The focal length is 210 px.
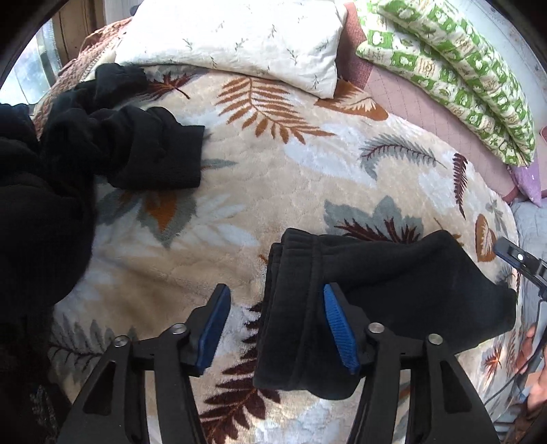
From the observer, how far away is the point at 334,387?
4.20 inches

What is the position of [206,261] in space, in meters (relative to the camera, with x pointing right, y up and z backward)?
(-0.056, -0.023, -0.164)

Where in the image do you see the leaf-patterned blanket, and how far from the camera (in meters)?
(274,191), 0.204 meters

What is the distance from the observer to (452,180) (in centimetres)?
31.0

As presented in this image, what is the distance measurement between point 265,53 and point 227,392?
1.295ft

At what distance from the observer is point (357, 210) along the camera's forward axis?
221 mm

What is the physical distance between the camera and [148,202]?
16.9cm

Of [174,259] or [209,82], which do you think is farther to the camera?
[209,82]

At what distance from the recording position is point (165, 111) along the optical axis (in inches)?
7.31

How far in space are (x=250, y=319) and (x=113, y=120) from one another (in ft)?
0.714

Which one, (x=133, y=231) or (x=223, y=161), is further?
(x=223, y=161)

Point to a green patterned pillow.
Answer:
(455, 75)

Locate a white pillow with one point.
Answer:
[239, 41]

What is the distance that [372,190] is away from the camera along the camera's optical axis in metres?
0.239

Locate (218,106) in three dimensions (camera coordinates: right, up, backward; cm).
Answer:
(-7.6, 16.5, -23.5)

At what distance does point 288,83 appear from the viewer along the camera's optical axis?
264mm

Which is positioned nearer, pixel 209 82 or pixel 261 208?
pixel 261 208

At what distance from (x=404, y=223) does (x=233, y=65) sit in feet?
1.068

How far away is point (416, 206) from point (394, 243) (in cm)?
12.7

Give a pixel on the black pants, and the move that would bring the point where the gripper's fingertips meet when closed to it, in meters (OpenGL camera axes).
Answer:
(369, 301), offset (0.077, -0.022, -0.024)

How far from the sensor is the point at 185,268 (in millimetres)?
157
